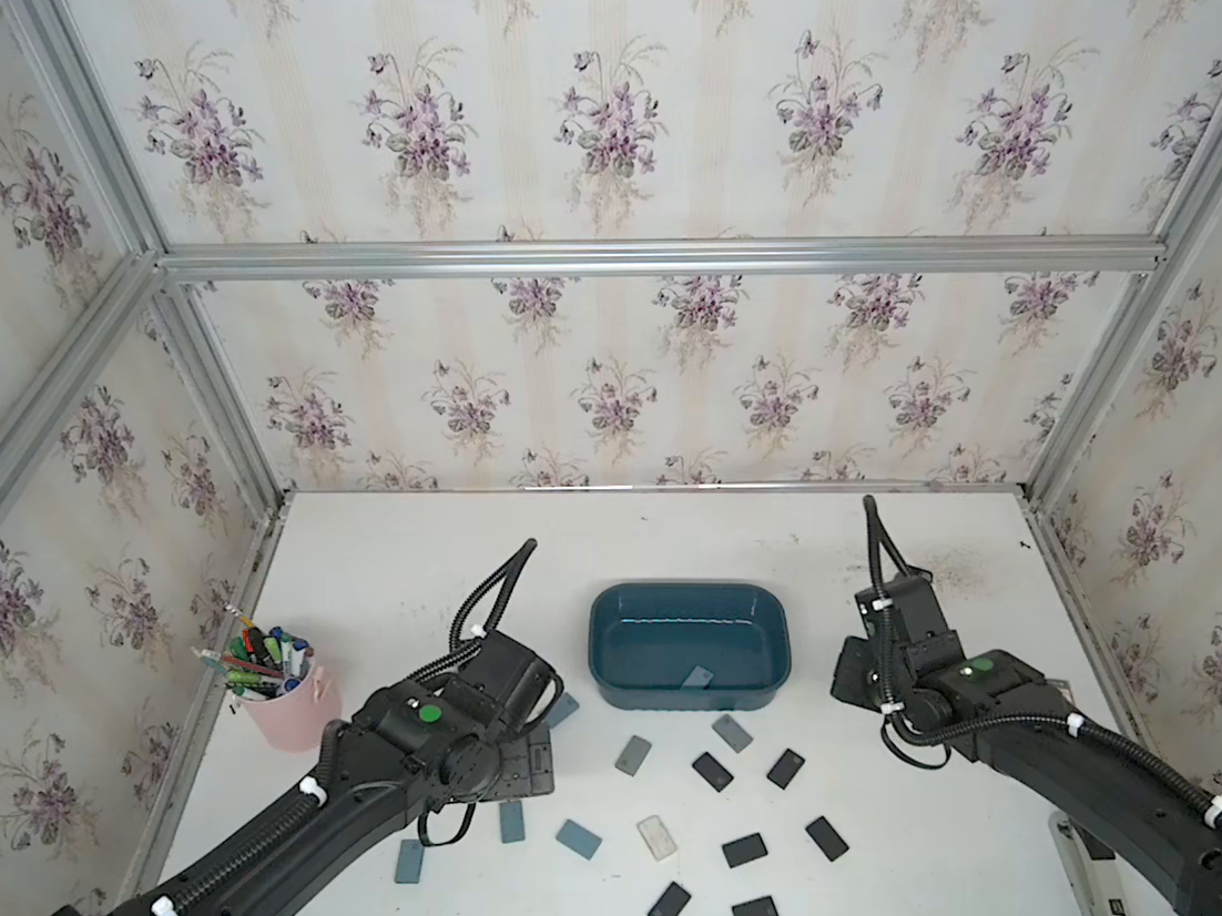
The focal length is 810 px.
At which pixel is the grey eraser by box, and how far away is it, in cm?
(731, 733), 96.4 cm
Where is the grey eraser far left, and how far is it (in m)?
(410, 854), 0.866 m
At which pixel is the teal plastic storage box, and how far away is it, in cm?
(644, 639), 103.4 cm
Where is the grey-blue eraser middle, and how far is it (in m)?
(580, 841), 0.881 m
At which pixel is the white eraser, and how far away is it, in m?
(652, 830), 0.885 m
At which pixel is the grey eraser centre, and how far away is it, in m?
(633, 752), 0.948 m
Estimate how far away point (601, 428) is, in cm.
118.5
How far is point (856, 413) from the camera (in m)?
1.177
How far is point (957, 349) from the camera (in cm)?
109.8
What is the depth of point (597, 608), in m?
1.003
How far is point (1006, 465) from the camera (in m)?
1.242
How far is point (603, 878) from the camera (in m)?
0.857
